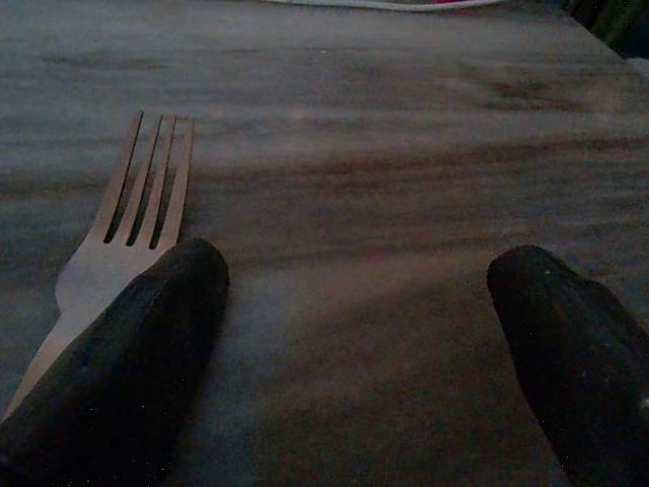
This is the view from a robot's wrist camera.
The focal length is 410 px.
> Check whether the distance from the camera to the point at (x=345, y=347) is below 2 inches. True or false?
False
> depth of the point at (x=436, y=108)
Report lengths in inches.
6.9 inches
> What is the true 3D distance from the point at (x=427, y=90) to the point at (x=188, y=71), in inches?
4.1 inches
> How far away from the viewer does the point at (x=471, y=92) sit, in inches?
7.4 inches
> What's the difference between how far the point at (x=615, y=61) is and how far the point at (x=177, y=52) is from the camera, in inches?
2.4 inches
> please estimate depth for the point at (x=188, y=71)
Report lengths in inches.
6.6 inches
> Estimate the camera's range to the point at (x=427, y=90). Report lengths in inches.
7.3 inches
